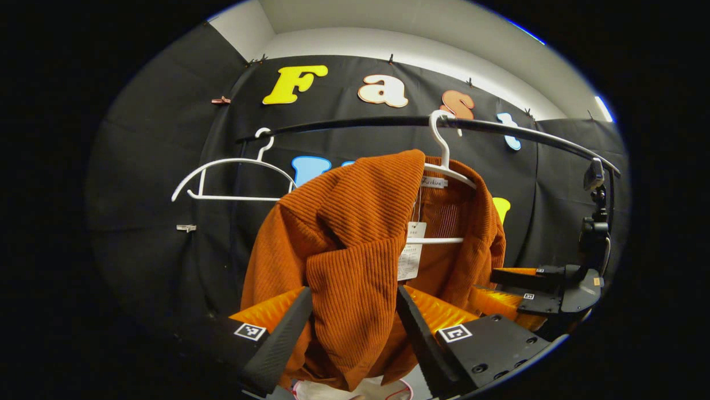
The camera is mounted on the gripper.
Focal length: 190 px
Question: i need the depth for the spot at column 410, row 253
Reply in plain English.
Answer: The range from the camera to the spot at column 410, row 253 is 23.0 cm.

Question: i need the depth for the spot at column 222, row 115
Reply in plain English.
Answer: The range from the camera to the spot at column 222, row 115 is 72.4 cm.

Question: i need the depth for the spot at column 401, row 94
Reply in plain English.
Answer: The range from the camera to the spot at column 401, row 94 is 73.7 cm.

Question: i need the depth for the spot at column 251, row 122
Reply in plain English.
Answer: The range from the camera to the spot at column 251, row 122 is 74.1 cm.

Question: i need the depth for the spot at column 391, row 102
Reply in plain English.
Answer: The range from the camera to the spot at column 391, row 102 is 73.6 cm.

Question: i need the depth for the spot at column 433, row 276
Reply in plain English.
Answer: The range from the camera to the spot at column 433, row 276 is 24.6 cm.

